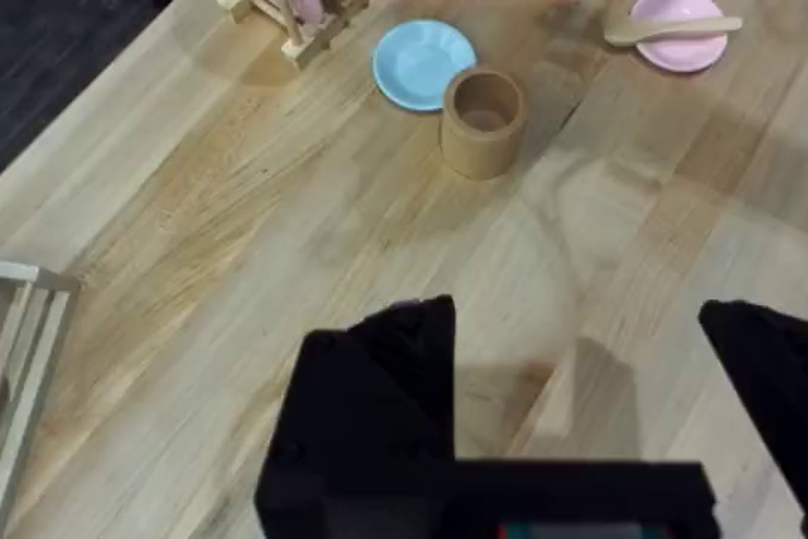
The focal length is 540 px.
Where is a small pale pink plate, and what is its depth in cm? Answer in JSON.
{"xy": [678, 54], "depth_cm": 43.2}
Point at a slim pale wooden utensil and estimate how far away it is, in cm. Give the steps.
Location: (629, 30)
Opposite edges: (605, 29), (726, 32)
Apparent size = √((726 - 605)² + (32 - 29)²) = 121 px
Actual size ≈ 9.9 cm
Depth = focal length · actual size / apparent size = 540 · 9.9 / 121 = 44.2 cm
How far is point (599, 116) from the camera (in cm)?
42.2
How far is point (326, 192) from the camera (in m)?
0.40
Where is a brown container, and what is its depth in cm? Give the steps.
Location: (485, 114)
Opposite edges: (476, 177), (490, 68)
Apparent size = √((490 - 476)² + (177 - 68)²) = 110 px
Actual size ≈ 7.3 cm
Depth = focal length · actual size / apparent size = 540 · 7.3 / 110 = 35.8 cm
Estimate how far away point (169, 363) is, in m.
0.36
